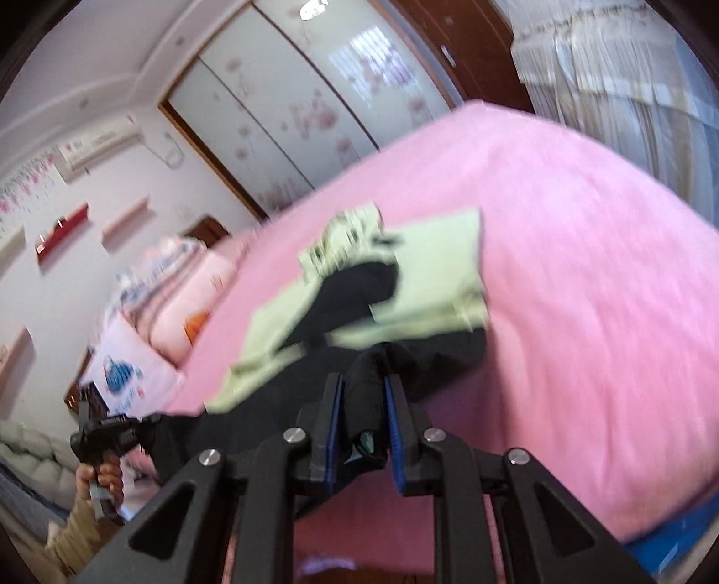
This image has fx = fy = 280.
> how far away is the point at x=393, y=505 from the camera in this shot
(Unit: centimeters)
Depth: 19.8 cm.
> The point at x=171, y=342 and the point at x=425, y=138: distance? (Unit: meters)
I'd say 1.393 m.
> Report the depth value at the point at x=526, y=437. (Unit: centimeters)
That's 17.7 cm.
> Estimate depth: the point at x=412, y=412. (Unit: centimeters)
8.8 cm or so.
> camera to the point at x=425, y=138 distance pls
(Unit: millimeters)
Looks like 1103 mm.
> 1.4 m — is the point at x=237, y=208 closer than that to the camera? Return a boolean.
false
